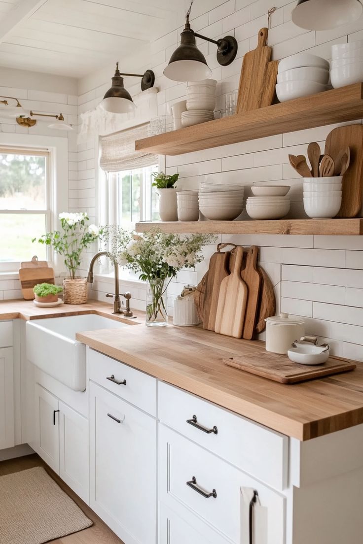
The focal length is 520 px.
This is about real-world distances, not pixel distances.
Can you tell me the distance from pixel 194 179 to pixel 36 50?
5.23 feet

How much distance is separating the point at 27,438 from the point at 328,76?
2.81m

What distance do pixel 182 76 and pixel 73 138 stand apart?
2257 millimetres

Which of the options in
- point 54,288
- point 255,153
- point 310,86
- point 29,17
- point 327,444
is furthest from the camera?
point 54,288

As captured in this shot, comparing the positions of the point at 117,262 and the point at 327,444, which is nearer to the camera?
the point at 327,444

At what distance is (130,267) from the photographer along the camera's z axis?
2947 millimetres

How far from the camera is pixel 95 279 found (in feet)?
13.4

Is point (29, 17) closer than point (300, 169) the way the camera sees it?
No

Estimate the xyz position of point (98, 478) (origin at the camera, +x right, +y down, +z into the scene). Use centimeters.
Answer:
(-40, 100, 252)

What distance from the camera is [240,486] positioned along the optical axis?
5.25 ft

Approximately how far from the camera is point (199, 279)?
2871 mm

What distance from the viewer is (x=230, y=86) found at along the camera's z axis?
2576mm

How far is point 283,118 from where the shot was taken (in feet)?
6.52

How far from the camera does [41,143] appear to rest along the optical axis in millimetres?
4105

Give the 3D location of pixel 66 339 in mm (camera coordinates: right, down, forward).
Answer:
(-602, 355, 2732)

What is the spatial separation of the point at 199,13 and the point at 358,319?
183cm

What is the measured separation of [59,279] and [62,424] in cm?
158

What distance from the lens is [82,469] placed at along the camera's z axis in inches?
106

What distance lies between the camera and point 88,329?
12.0ft

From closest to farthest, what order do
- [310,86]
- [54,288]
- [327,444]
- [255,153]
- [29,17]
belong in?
[327,444] → [310,86] → [255,153] → [29,17] → [54,288]

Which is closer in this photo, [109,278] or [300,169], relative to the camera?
[300,169]

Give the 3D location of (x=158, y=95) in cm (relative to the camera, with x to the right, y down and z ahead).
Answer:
(-14, -107, 317)

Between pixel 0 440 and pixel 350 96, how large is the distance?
9.50 feet
